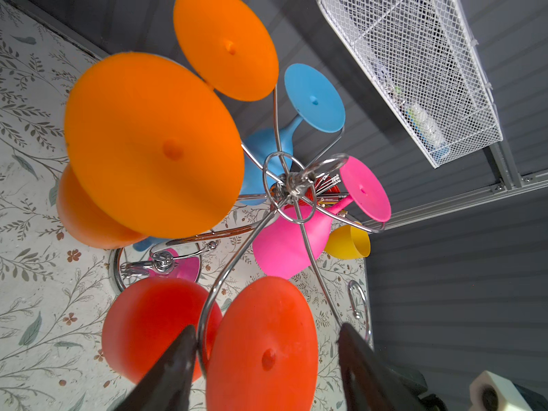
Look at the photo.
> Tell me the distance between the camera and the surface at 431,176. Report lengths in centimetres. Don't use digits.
Seventy-one centimetres
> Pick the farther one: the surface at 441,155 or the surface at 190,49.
The surface at 441,155
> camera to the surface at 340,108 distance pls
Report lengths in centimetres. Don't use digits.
Twenty-five centimetres
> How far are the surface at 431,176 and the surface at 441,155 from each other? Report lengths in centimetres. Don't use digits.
Thirty centimetres
